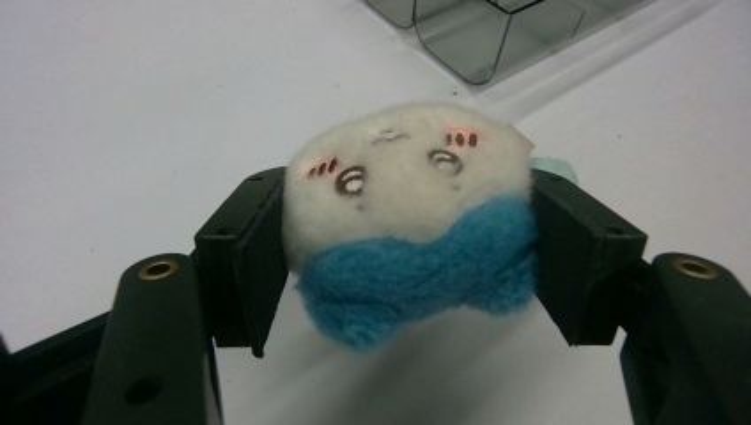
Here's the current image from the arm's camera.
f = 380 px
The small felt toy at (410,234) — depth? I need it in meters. It's 0.073 m away.
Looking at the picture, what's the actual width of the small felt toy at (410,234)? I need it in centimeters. Approximately 5.6 cm.
